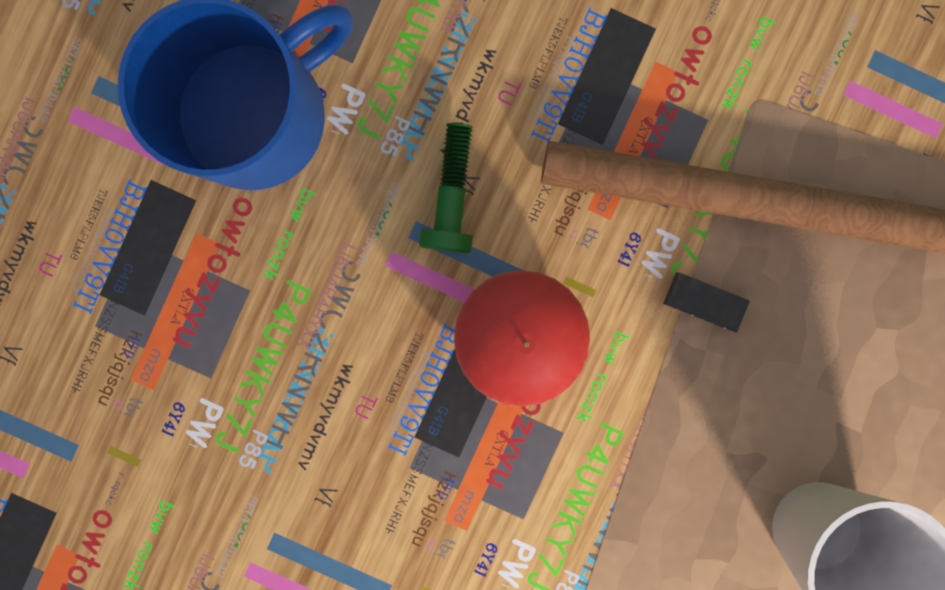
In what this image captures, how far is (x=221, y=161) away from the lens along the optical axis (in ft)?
1.854

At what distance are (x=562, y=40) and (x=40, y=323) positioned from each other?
0.349 meters

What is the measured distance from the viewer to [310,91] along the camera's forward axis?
1.702 feet

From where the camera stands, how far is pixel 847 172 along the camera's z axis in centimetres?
57.2

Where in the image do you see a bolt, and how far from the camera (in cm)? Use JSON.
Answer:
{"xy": [451, 195], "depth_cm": 54.8}

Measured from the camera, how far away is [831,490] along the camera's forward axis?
1.777ft

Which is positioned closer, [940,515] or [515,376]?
[515,376]

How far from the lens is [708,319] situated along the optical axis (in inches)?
22.18

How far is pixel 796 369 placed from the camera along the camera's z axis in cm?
57.6

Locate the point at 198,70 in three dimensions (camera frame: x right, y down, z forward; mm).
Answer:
(-159, -131, 563)

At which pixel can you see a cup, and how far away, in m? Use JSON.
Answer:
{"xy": [858, 542], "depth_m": 0.575}

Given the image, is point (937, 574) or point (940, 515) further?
point (940, 515)

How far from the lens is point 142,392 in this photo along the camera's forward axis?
1.882ft

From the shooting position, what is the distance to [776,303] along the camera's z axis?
1.884 feet

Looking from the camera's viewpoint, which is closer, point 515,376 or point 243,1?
point 515,376

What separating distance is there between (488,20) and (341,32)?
94mm

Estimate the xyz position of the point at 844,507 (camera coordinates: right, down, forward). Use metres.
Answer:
(0.189, 0.109, 0.494)

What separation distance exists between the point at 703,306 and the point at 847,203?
0.323ft

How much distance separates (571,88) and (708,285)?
140 millimetres
